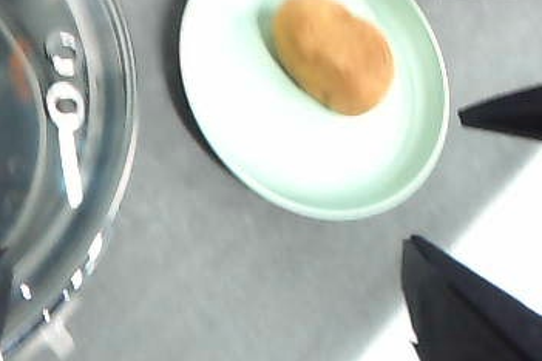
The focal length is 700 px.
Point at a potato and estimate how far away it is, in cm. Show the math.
Position in the image: (335, 53)
Edges: (274, 18), (387, 88)
Span in the image = √((387 - 274)² + (88 - 18)²) = 133 px
Actual span ≈ 8.9 cm
Distance = focal length · actual span / span in the image = 700 · 8.9 / 133 = 46.8 cm
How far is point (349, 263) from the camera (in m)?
0.461
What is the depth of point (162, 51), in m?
0.464
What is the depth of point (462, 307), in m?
0.099
